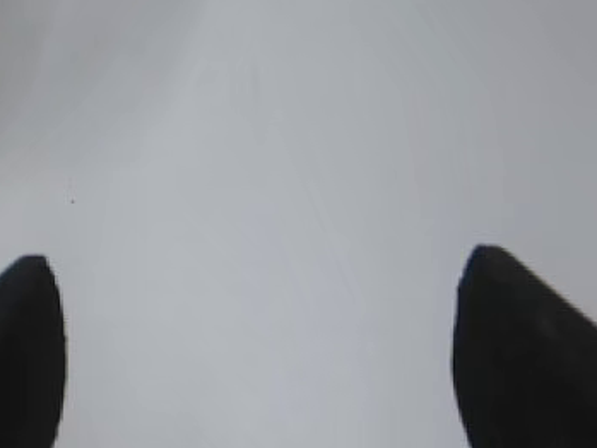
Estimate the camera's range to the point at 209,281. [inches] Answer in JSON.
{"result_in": 15.1}

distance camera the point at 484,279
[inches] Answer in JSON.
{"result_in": 4.3}

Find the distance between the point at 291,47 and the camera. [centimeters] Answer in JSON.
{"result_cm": 45.8}

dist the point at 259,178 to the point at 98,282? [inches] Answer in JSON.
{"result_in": 3.6}

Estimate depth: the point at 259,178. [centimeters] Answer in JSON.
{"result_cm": 41.3}

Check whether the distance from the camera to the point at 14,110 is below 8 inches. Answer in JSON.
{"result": false}

